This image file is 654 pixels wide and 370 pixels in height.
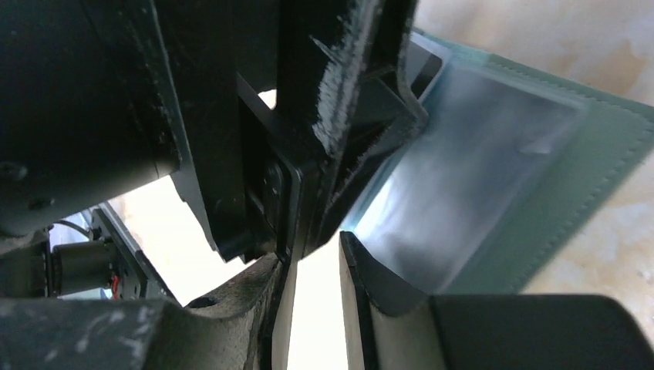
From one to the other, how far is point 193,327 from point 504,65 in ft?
0.440

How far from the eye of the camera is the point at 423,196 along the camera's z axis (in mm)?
138

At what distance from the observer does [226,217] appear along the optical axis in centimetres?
7.9

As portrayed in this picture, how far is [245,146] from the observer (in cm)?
8.1

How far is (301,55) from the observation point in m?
0.058

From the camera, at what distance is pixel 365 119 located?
96 millimetres

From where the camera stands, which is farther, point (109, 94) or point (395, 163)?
point (395, 163)

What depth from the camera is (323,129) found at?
0.206 feet

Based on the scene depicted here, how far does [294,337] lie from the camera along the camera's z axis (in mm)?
224

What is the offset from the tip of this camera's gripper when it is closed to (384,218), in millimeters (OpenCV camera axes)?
(30, -6, 4)

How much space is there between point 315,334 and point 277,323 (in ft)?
0.441

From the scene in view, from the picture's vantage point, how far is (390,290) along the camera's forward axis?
0.259 ft

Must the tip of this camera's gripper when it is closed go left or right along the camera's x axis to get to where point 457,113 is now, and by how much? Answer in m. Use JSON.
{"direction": "right", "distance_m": 0.055}

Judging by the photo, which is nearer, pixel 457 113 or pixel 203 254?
pixel 457 113

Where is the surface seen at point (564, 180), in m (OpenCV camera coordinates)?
(0.072, -0.002, 0.101)

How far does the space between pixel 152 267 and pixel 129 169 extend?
1.230 feet

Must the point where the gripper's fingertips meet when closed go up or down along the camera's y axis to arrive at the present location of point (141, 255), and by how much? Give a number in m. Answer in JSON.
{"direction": "down", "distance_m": 0.061}

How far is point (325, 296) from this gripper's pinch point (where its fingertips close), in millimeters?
71

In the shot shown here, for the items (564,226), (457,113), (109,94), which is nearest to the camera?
(109,94)

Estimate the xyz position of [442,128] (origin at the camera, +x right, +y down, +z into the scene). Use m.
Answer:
(0.046, -0.024, 0.134)

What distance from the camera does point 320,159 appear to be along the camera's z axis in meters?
0.068

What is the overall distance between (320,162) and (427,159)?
0.271ft

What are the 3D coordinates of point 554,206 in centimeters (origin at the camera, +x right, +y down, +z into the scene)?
(7.1, 0.6, 10.3)

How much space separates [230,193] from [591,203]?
10.4 cm

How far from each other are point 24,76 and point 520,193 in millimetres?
123

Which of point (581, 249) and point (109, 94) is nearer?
point (109, 94)

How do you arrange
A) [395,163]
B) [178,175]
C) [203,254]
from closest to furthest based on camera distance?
[178,175]
[395,163]
[203,254]
